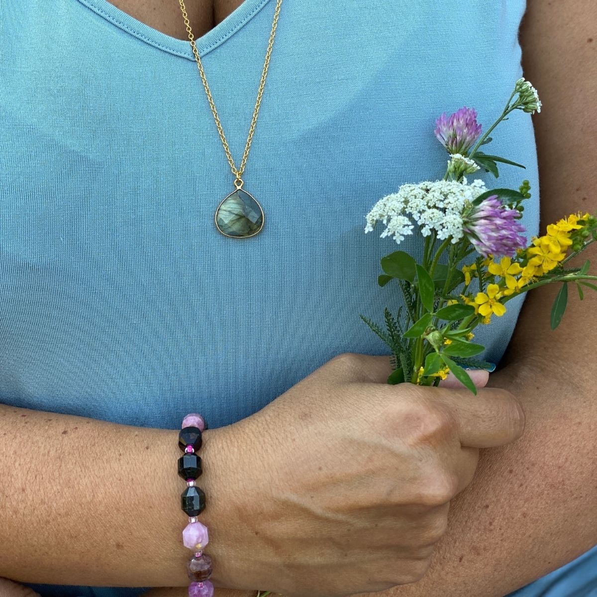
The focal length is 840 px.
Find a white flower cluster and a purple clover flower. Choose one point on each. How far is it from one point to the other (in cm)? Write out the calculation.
White flower cluster: at (424, 209), depth ≈ 29.9 cm
Purple clover flower: at (493, 228), depth ≈ 28.6 cm
Difference in the image plane ≈ 2.3 cm
Depth difference = 29.9 - 28.6 = 1.3 cm
Total distance = sqrt(difference in the image plane^2 + depth difference^2) = sqrt(2.3^2 + 1.3^2) = 2.6 cm
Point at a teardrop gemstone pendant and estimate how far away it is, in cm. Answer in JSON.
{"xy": [239, 215], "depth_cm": 35.3}
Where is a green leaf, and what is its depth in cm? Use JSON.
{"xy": [499, 159], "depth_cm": 33.3}
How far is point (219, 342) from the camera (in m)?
0.37
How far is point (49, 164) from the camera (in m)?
0.34
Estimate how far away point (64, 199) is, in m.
0.35
